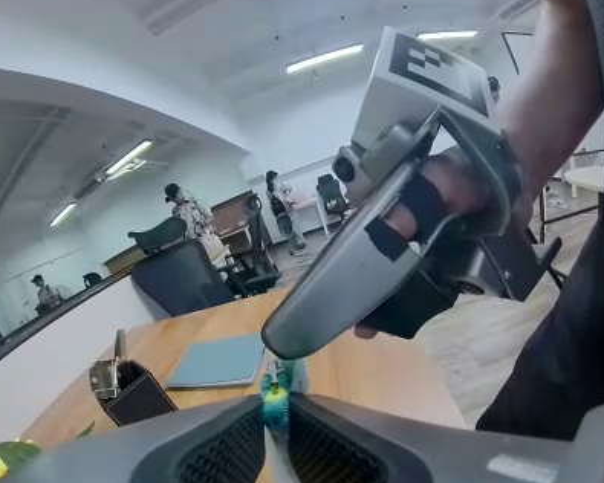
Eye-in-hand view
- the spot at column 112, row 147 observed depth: 320.8cm.
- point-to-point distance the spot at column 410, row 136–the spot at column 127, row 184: 568.7cm.
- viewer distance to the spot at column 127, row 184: 418.7cm.
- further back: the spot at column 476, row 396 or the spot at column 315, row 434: The spot at column 476, row 396.
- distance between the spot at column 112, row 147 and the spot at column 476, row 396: 530.9cm.
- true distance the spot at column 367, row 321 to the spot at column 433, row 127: 10.8cm.
